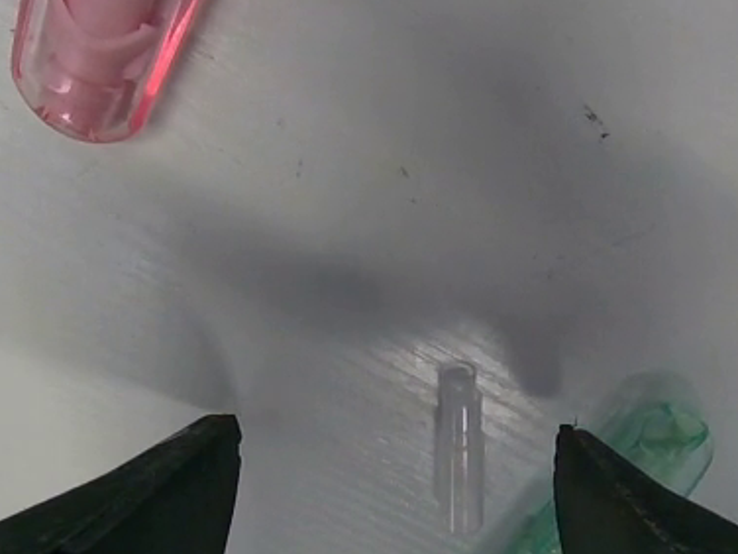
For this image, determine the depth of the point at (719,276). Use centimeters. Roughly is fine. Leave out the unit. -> 14
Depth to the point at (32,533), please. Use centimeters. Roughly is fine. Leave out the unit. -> 9
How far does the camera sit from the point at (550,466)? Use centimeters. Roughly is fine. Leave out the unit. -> 16
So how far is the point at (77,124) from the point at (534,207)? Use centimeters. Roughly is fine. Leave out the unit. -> 8
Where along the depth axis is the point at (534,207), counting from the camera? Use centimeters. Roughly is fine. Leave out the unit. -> 14
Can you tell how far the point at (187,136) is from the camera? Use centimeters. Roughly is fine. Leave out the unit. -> 13
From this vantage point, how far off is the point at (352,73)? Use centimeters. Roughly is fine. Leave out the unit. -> 13
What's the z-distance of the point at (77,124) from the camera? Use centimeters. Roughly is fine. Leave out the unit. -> 12
